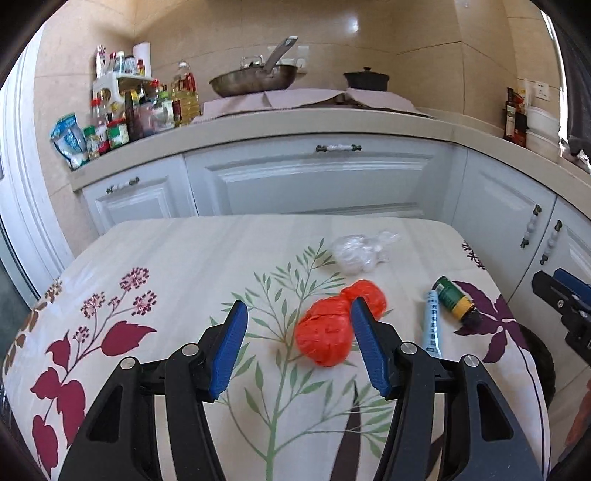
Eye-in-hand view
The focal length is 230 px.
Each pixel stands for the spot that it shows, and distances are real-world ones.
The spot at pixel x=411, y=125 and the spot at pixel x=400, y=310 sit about 20.8 inches from each other.
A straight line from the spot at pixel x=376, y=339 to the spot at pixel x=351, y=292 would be 3.9 inches long.
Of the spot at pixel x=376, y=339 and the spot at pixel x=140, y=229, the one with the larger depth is the spot at pixel x=140, y=229.
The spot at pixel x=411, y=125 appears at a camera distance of 19.4 inches.
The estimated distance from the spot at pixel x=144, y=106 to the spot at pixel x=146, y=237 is 16.6 inches.
